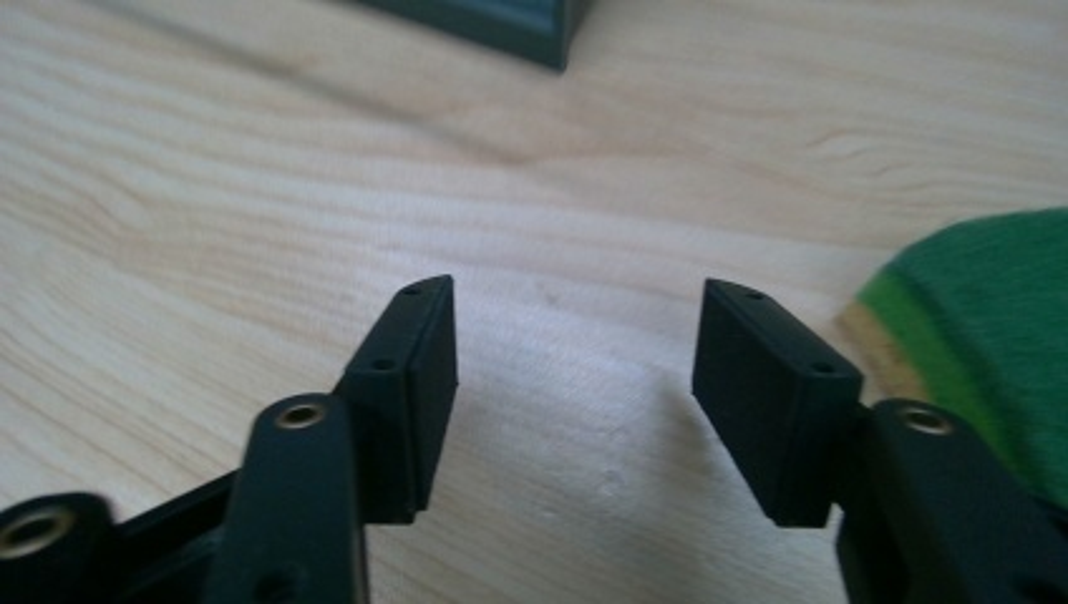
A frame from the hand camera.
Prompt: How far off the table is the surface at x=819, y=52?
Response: 0 mm

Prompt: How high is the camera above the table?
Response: 109 mm

